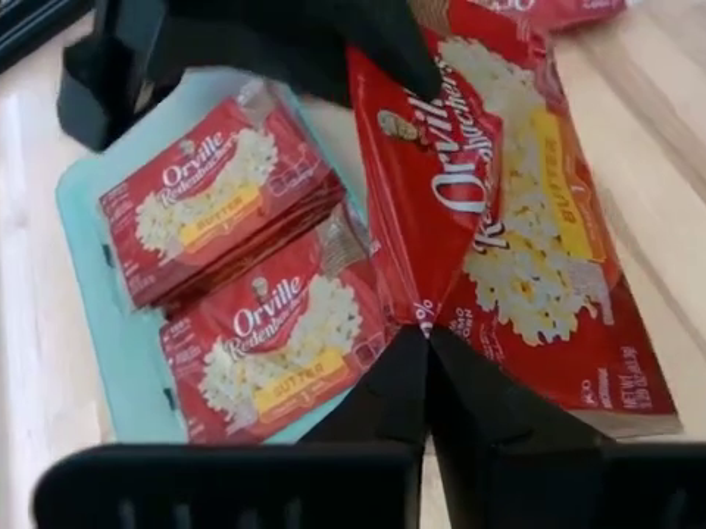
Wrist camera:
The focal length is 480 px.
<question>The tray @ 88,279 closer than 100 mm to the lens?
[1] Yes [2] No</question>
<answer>2</answer>
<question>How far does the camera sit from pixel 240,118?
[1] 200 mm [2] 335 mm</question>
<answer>2</answer>
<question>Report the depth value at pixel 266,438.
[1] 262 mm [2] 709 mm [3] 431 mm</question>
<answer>1</answer>
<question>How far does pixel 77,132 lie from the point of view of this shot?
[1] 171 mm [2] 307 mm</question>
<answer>1</answer>
